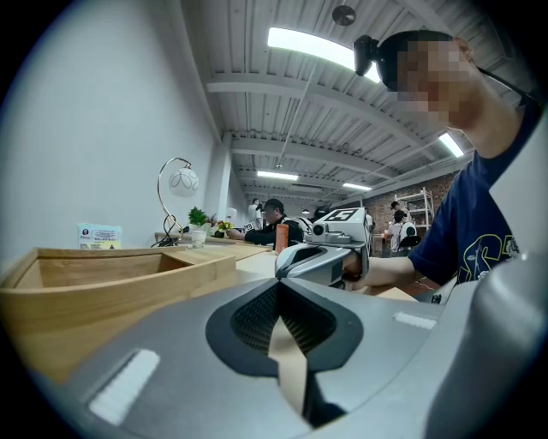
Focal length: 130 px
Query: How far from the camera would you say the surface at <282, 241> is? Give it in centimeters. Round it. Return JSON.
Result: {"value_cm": 71}
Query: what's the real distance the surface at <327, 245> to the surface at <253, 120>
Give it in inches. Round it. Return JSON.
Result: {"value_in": 137}
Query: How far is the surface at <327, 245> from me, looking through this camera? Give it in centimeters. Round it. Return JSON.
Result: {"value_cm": 19}
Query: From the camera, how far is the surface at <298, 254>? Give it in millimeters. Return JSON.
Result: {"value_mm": 171}
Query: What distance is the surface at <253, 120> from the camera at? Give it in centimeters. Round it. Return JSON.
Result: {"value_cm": 265}
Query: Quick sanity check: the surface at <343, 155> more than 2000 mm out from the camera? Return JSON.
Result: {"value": true}
